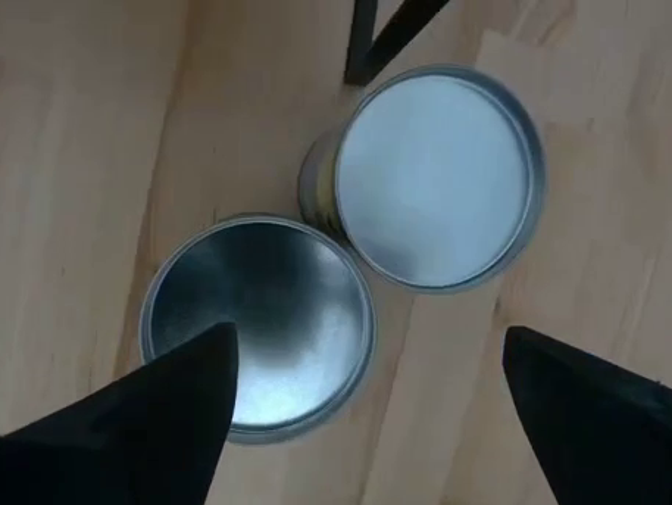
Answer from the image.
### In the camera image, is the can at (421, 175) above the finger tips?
yes

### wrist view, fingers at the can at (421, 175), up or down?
up

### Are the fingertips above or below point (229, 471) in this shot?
above

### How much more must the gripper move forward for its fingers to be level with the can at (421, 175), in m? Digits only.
0.048

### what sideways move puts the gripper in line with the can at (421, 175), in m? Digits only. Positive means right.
0.015

